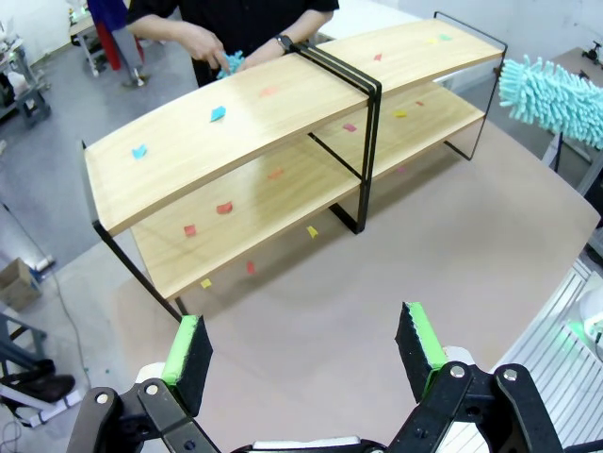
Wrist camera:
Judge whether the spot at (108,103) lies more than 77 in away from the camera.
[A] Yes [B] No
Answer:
[A] Yes
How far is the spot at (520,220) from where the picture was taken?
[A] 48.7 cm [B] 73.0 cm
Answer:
[B] 73.0 cm
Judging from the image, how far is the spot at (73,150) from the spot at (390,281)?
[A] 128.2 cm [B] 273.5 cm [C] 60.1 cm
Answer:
[B] 273.5 cm
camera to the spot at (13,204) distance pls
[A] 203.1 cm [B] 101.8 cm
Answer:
[A] 203.1 cm
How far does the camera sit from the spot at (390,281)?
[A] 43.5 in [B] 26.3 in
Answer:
[B] 26.3 in
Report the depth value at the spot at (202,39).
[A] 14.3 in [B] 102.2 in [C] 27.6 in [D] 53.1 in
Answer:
[C] 27.6 in
